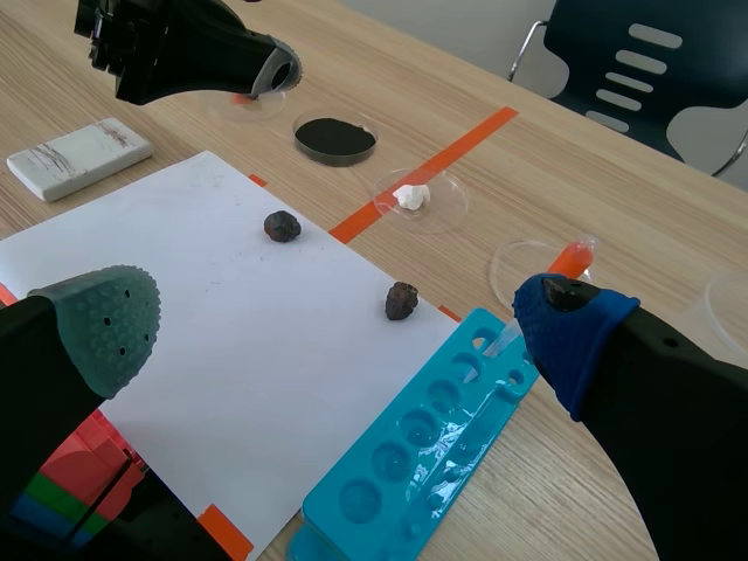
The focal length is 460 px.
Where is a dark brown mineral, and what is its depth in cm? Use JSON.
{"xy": [401, 303], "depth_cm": 33.3}
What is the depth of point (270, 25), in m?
0.631
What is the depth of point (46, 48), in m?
0.525
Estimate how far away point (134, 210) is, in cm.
38.2
